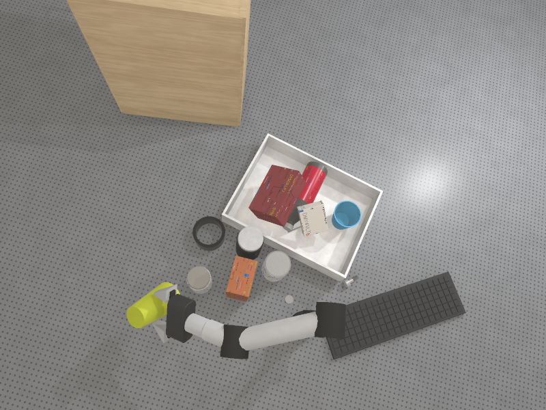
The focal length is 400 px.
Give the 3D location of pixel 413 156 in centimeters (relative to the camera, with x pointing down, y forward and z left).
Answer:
(-16.4, 136.7, -47.9)

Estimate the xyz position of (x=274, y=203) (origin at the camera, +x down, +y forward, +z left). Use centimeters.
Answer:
(-0.5, 111.2, -0.3)

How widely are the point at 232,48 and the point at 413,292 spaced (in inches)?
34.02

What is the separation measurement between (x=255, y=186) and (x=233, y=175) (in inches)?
3.13

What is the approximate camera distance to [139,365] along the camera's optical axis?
1.085 m

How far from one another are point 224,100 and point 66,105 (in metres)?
0.531

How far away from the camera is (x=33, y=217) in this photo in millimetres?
1173

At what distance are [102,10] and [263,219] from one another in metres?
0.650

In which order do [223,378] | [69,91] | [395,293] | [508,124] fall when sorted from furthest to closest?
[508,124] > [69,91] > [395,293] > [223,378]

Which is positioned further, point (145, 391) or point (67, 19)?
point (67, 19)

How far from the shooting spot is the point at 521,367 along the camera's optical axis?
1191 mm

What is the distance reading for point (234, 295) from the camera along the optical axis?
3.471ft

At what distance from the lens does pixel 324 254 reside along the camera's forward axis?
4.030 feet

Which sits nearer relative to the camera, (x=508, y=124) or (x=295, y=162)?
(x=295, y=162)

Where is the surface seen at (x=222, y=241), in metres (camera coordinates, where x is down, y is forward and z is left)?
(0.107, 1.172, 0.149)

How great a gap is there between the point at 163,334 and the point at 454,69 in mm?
1362

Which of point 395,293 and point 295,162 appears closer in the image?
point 395,293

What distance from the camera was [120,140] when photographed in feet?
4.177

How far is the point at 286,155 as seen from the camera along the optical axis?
1.313 m

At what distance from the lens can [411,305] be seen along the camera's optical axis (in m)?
1.196

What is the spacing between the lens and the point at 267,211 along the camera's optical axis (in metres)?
1.106

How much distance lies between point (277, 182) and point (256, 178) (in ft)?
0.506

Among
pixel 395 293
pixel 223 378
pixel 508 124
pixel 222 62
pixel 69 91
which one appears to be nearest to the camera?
pixel 222 62
